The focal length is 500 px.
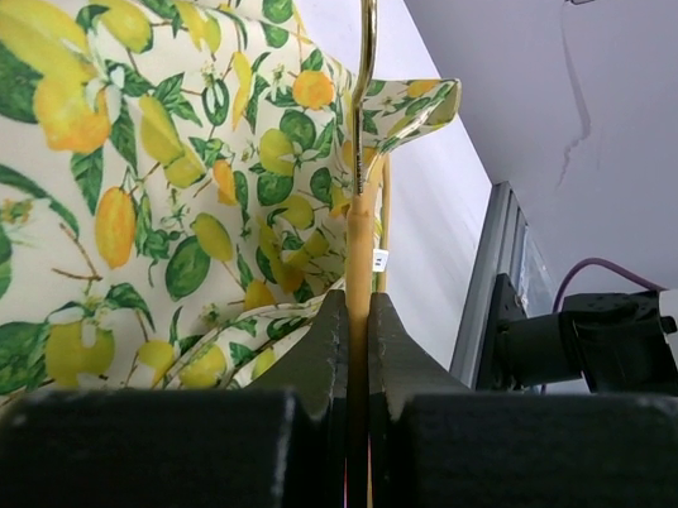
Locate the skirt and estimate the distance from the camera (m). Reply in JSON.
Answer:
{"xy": [109, 168], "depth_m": 0.148}

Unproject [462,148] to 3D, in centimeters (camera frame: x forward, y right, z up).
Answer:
(58.2, 14.7, 12.8)

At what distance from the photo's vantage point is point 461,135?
0.59 metres

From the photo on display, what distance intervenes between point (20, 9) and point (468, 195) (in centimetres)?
48.5

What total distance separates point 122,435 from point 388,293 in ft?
1.02

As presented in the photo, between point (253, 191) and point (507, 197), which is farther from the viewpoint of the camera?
point (507, 197)

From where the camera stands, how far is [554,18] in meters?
0.57

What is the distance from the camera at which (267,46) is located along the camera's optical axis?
0.23m

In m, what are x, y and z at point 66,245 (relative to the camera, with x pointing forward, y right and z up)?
(0.137, -0.074, 0.002)

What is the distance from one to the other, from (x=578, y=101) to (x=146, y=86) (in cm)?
60.3

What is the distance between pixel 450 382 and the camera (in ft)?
0.28

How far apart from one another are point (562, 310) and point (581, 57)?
1.134 feet

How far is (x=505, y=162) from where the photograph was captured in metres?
0.69

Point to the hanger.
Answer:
[359,238]

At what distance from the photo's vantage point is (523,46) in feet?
1.96

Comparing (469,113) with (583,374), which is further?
(469,113)

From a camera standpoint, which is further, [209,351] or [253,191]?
[253,191]

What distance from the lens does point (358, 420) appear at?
92 mm

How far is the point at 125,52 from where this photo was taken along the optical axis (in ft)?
0.50
